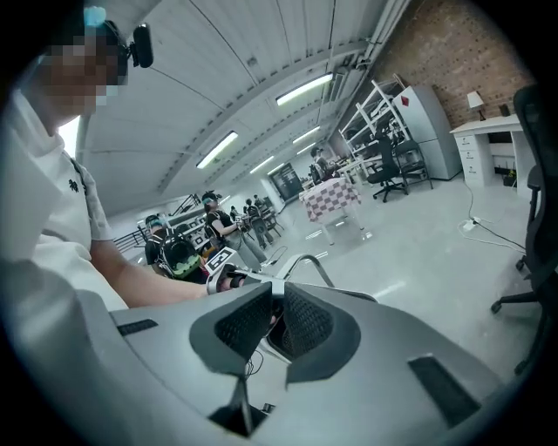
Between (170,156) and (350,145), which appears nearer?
(170,156)

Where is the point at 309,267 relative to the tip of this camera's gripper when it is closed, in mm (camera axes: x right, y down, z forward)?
(433, 585, 1642)

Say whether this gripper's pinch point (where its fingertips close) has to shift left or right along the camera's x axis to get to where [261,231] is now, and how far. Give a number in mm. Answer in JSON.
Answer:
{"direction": "left", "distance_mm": 487}

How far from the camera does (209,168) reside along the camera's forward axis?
12.575 feet

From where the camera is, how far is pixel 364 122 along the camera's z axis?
3.058 m

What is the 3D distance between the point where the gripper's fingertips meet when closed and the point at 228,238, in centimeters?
170.7

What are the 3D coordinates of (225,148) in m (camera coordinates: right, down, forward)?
(-1.542, -2.109, 3.336)

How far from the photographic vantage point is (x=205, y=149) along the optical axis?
2447 millimetres

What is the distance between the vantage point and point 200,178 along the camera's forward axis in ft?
13.008

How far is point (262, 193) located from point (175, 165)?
3.284 meters

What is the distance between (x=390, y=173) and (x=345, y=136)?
10.049 feet

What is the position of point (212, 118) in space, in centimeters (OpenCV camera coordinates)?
(-128.6, -200.3, 198.1)

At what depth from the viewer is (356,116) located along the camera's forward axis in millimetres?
2664

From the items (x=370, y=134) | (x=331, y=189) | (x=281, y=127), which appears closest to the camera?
(x=331, y=189)

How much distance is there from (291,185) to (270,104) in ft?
10.260

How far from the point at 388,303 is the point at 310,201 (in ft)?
4.691

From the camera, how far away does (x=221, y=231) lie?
1.611m

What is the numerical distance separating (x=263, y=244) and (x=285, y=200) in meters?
2.505

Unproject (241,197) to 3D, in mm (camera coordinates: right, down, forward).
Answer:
(-1525, -1012, 5219)

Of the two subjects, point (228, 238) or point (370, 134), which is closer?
point (228, 238)

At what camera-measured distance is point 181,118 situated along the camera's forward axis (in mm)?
1569

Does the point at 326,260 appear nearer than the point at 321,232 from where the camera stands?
Yes

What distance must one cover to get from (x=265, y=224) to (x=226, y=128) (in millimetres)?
2516

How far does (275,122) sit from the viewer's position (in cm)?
342.4

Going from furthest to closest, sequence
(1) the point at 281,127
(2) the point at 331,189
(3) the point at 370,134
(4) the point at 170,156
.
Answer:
(1) the point at 281,127 > (3) the point at 370,134 > (4) the point at 170,156 > (2) the point at 331,189

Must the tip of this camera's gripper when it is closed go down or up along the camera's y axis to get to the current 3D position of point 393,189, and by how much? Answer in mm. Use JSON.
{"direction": "up", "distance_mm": 650}

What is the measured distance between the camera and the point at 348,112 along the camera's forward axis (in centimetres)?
364.3
